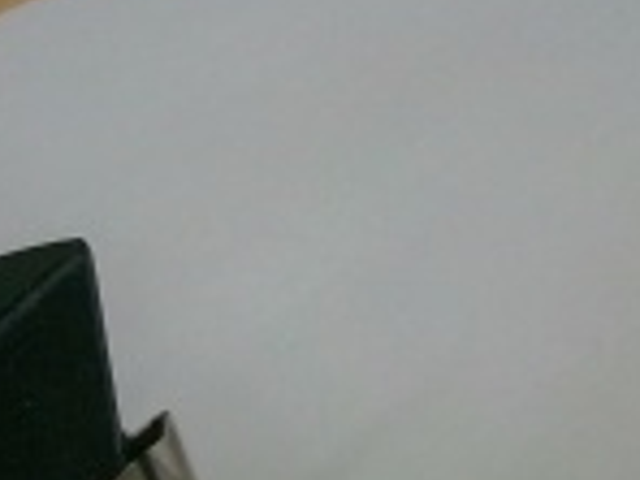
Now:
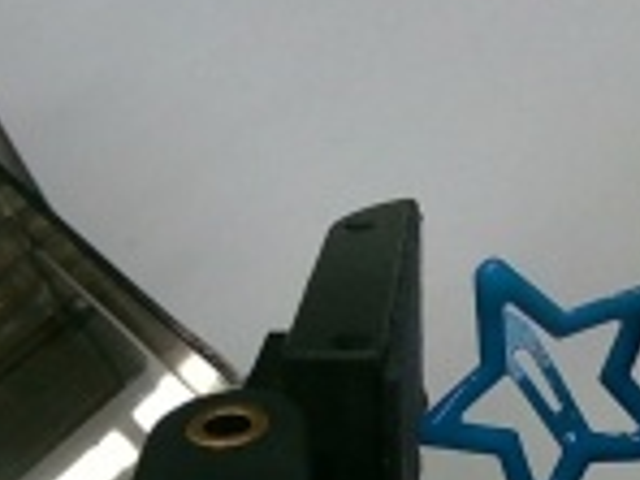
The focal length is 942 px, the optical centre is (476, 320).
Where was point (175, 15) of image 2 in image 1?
[147, 168]
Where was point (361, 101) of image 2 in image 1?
[317, 237]
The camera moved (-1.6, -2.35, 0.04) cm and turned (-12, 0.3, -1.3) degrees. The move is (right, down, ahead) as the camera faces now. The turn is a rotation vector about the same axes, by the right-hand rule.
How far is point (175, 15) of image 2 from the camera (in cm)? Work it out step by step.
Match in image 1: (147, 168)
Lens distortion: small
Without the rotation = (147, 168) rotated by (12, -0.3, 1.3) degrees = (128, -53)
Parallax in y = -53 - 15 = -68 px
Pixels from centre = -53 - 320 = -373 px
Depth = (focal length * move down - pixels from centre * move ahead) / parallax = (942 * (-2.35) - (-373) * 0.04) / (-68) = (-2213.7 - (-14.92)) / (-68) = -2198.78 / (-68) = 32.3 cm
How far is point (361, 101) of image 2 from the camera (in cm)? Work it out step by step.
Match in image 1: (317, 237)
Lens distortion: small
Without the rotation = (317, 237) rotated by (12, -0.3, 1.3) degrees = (309, 27)
Parallax in y = 27 - 101 = -74 px
Pixels from centre = 27 - 320 = -293 px
Depth = (focal length * move down - pixels from centre * move ahead) / parallax = (942 * (-2.35) - (-293) * 0.04) / (-74) = (-2213.7 - (-11.72)) / (-74) = -2201.98 / (-74) = 29.8 cm
